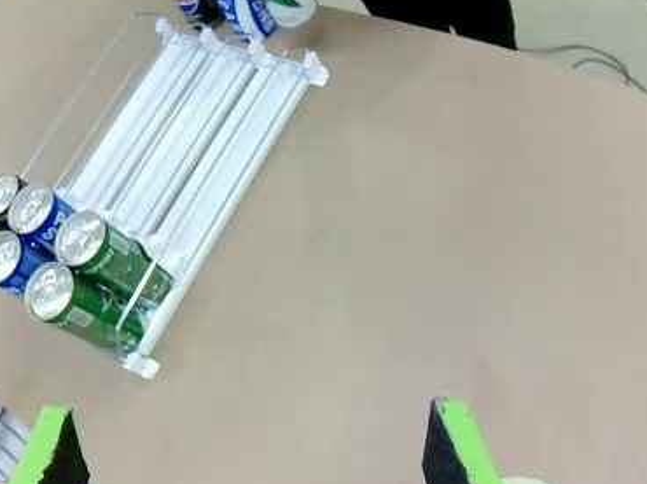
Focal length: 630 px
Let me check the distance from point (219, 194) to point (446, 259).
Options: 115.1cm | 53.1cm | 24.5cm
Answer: 24.5cm
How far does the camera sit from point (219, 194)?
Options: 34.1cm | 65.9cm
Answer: 65.9cm
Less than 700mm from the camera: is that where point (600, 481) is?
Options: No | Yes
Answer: Yes
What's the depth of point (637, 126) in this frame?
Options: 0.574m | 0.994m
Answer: 0.574m
